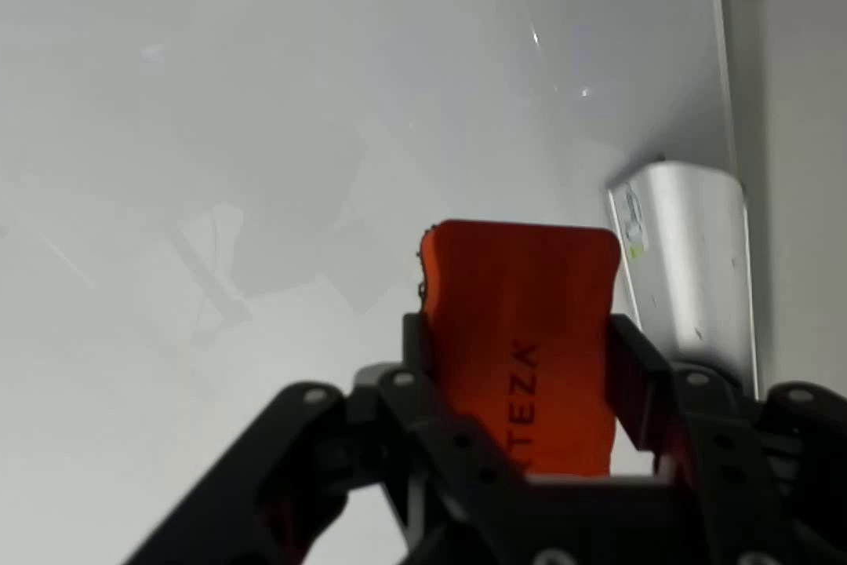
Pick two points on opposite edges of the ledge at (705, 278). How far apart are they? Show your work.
Real span ≈ 6.3 cm
Opposite edges: (625, 284), (749, 275)
Span in pixels = √((749 - 625)² + (284 - 275)²) = 124 px
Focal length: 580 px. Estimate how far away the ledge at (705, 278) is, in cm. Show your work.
Distance from the camera = focal length · real span / span in pixels = 580 · 6.3 / 124 = 29.5 cm
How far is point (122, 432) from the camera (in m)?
0.351
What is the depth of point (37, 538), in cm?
38.7
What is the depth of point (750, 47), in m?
0.316
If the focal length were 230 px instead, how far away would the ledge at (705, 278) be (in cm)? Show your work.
Distance from the camera = focal length · real span / span in pixels = 230 · 6.3 / 124 = 11.7 cm
